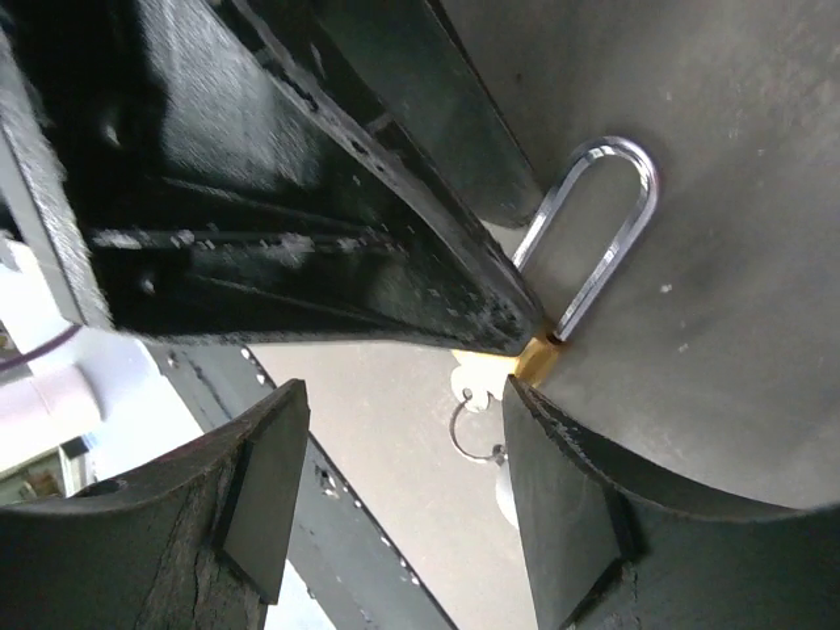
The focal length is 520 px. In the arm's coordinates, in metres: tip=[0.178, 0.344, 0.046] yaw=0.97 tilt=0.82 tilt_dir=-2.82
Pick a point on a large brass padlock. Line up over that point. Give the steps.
Large brass padlock: at (479, 377)
Spot straight below the gripper: (476, 347)
Error right in the image ~ 0.008 m
Error up in the image ~ -0.006 m
Image right, in the arm's axes = (cos(yaw), sin(yaw)) = (cos(0.97), sin(0.97)) = (0.565, 0.825)
Image up, in the arm's axes = (-sin(yaw), cos(yaw)) = (-0.825, 0.565)
Move = error right * image right + error up * image up = 0.008 * (0.565, 0.825) + (-0.006) * (-0.825, 0.565) = (0.009, 0.003) m
Target = tip + move = (0.178, 0.344) + (0.009, 0.003) = (0.187, 0.347) m
Length of the move = sqrt(0.009**2 + 0.003**2) = 0.009 m
Lined up to begin with (within 0.02 m)? 0.009 < 0.02, so yes
